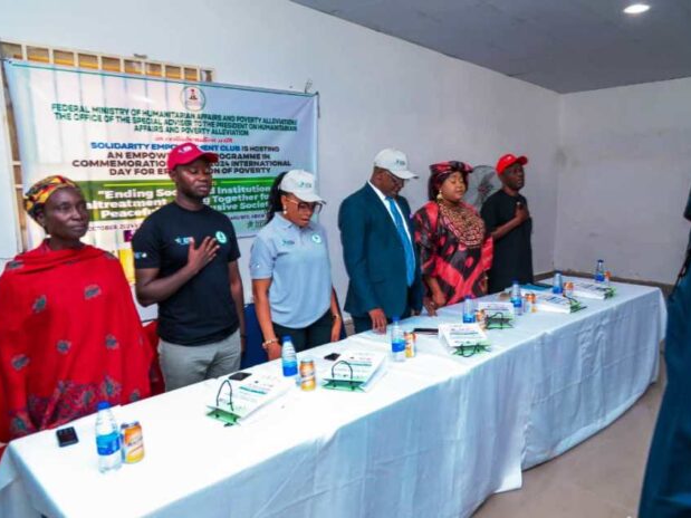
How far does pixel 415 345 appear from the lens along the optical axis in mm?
1858

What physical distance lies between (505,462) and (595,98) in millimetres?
5699

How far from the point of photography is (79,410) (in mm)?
1525

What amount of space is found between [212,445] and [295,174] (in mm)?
1085

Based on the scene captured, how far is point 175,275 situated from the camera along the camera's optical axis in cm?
171

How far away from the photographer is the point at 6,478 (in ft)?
3.89

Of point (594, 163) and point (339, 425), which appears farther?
point (594, 163)

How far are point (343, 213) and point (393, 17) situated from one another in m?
2.23

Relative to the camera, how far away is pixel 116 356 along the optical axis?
160 centimetres

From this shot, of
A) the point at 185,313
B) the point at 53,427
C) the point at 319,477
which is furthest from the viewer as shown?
the point at 185,313

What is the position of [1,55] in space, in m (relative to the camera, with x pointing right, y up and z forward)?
(-1.60, 0.95, 2.32)

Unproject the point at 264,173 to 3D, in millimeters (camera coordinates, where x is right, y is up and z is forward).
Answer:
(-552, 581, 3323)

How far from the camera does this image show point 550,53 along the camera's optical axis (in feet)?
14.7

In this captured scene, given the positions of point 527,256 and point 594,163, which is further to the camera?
point 594,163

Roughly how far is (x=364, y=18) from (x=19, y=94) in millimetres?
2339

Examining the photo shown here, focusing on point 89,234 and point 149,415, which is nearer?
point 149,415

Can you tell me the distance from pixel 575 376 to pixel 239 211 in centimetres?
221

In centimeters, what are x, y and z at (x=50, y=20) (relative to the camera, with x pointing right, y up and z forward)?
(-145, 117, 244)

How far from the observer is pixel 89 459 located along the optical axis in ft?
3.71

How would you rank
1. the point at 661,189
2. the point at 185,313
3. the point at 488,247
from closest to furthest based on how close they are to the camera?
the point at 185,313, the point at 488,247, the point at 661,189

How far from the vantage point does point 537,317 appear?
220 cm

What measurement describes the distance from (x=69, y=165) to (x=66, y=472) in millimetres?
1902

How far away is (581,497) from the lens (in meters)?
1.92
